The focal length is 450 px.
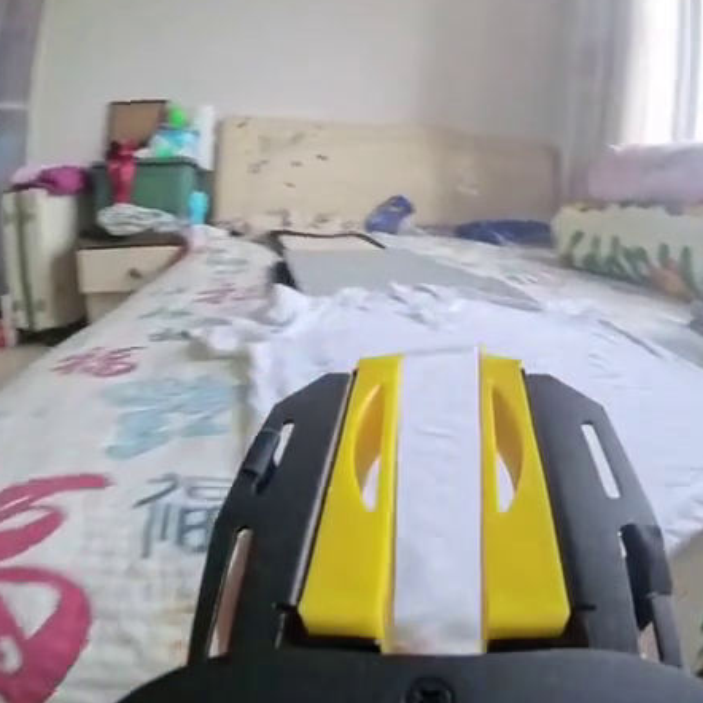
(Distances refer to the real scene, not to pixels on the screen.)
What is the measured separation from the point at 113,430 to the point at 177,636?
29.9cm

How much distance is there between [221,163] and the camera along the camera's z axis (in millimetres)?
2706

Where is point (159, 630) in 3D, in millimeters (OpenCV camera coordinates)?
(-137, 183, 258)

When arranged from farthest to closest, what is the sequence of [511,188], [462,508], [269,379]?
1. [511,188]
2. [269,379]
3. [462,508]

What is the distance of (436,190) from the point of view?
2.93 meters

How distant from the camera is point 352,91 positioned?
273.3cm

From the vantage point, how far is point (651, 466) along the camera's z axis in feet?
1.21

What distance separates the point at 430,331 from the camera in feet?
2.60

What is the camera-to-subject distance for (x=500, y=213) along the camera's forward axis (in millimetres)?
3012

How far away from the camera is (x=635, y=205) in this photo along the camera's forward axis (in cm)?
153.8

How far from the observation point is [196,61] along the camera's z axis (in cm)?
256.6

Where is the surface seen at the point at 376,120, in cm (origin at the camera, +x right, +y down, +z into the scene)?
(11.6, -156.0, 280.1)

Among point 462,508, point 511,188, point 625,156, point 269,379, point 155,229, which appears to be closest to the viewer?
point 462,508

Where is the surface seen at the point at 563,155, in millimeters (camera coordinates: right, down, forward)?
(1453, -1415, 2737)

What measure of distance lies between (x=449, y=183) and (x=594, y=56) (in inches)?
52.74

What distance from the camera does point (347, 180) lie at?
2.84 m

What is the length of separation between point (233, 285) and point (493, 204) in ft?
7.64

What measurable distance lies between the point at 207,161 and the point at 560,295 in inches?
92.22

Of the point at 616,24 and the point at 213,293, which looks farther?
the point at 616,24

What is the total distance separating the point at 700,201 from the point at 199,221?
238.9 centimetres

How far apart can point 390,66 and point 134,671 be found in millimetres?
3293

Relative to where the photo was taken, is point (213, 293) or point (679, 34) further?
point (679, 34)

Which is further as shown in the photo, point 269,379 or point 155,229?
point 155,229
